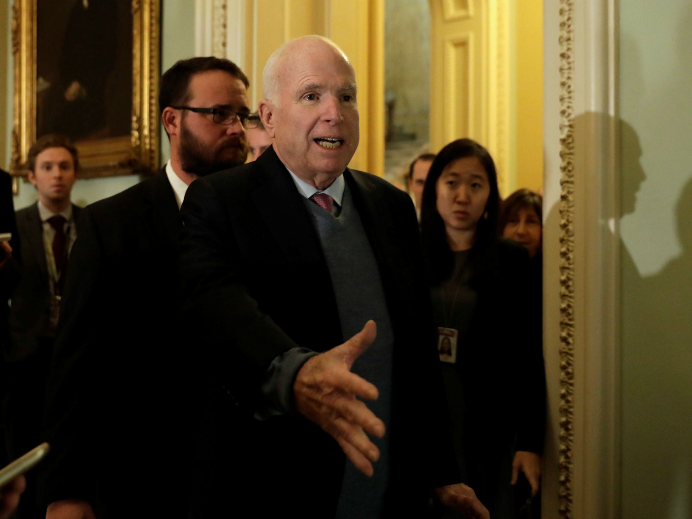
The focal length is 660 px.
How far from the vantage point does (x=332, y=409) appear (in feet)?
3.67

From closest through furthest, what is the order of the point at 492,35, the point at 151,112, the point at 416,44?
the point at 151,112 < the point at 492,35 < the point at 416,44

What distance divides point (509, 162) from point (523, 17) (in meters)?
1.46

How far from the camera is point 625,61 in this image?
222 centimetres

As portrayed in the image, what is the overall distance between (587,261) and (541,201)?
1368 mm

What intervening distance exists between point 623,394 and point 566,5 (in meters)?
1.35

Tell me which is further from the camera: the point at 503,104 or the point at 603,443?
the point at 503,104

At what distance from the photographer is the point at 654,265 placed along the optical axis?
216 cm

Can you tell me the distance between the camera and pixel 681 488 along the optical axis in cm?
209

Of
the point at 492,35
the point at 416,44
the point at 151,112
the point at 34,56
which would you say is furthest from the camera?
the point at 416,44

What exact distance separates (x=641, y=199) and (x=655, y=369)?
1.82 feet

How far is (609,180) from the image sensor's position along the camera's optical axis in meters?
2.22

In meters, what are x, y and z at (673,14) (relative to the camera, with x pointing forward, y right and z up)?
(2.13, 1.05, 0.79)

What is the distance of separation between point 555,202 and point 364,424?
156cm

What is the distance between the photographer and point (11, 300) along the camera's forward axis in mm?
3611

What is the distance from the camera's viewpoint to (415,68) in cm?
1294

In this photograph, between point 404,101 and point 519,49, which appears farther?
point 404,101

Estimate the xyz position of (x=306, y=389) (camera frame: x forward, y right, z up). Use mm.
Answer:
(1156, -69, -226)

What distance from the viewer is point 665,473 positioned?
213 cm

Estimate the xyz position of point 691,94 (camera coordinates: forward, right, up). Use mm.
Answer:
(2090, 1086, 518)

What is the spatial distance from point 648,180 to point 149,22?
9.66 feet

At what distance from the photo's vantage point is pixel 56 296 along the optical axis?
3.71 metres

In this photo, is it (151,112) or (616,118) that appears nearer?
(616,118)
